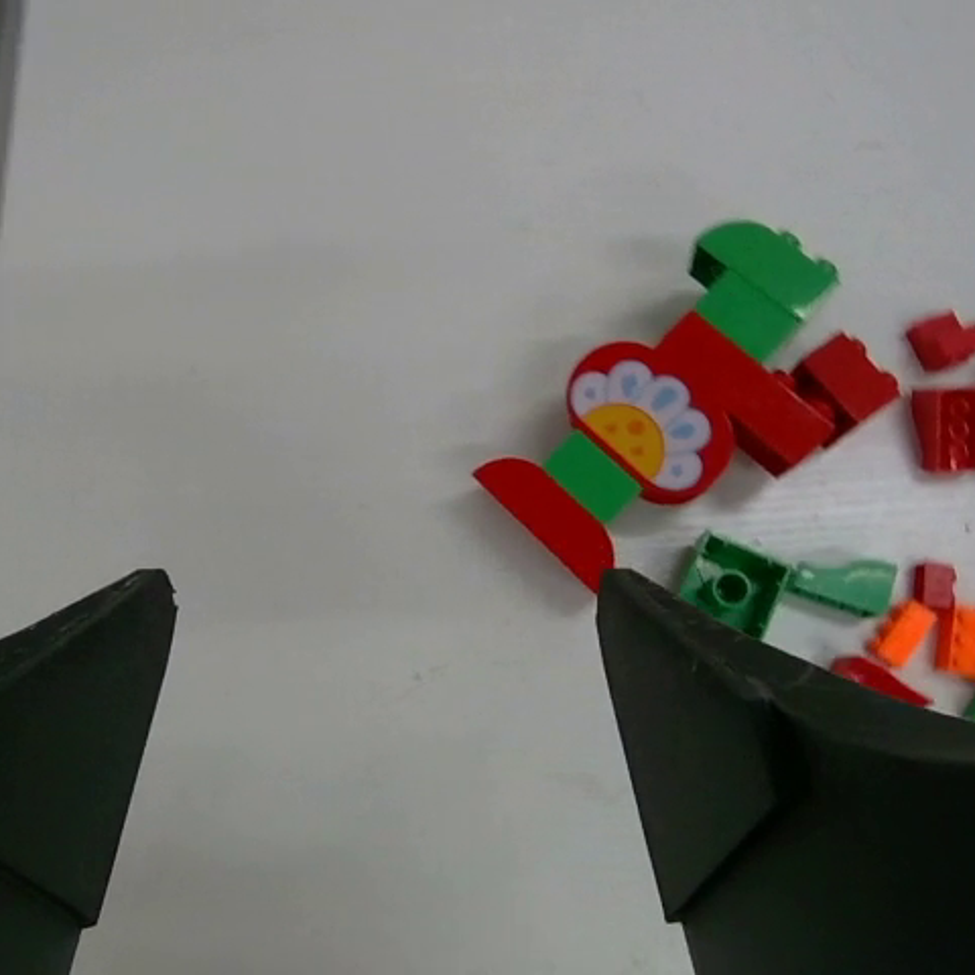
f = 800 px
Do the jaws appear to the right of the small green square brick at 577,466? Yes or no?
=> No.
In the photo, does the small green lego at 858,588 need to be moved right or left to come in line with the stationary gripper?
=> left
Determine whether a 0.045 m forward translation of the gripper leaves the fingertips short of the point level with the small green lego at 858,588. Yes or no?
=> Yes.
